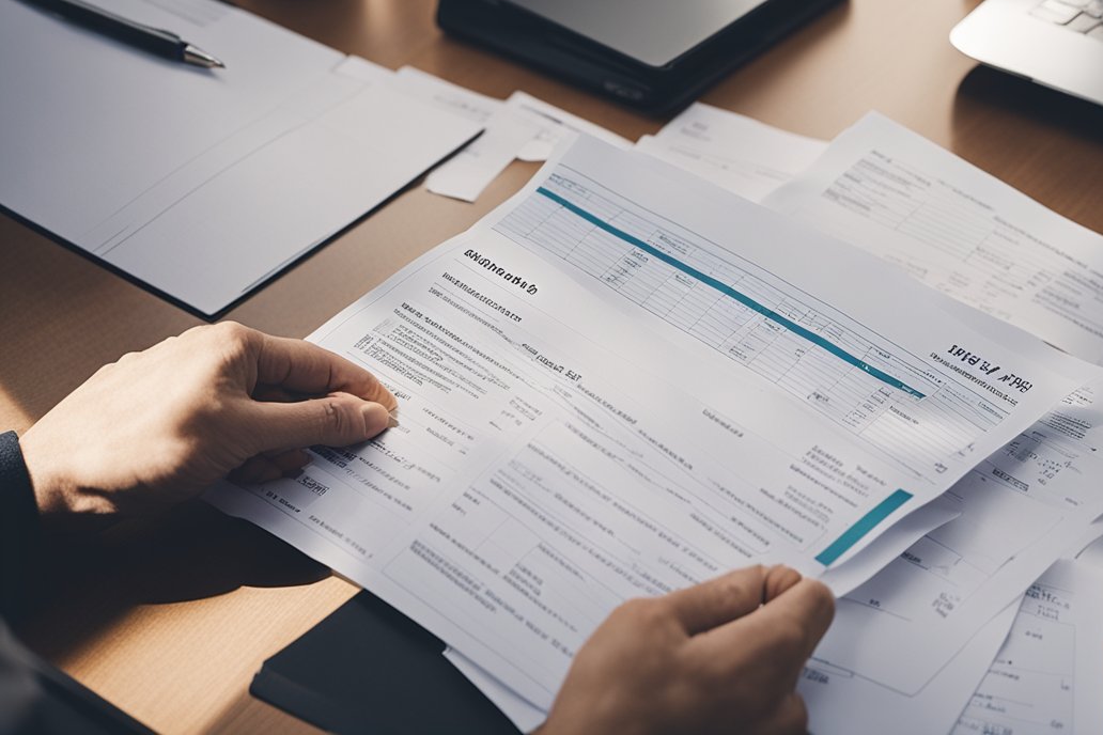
Measured from the camera, the paper with table near x=638, y=412 is 68.7 cm away.
Measured end to end, the paper with table near x=638, y=412 is approximately 34.2 cm.
The breadth of the paper with table near x=638, y=412 is about 17.8 cm.
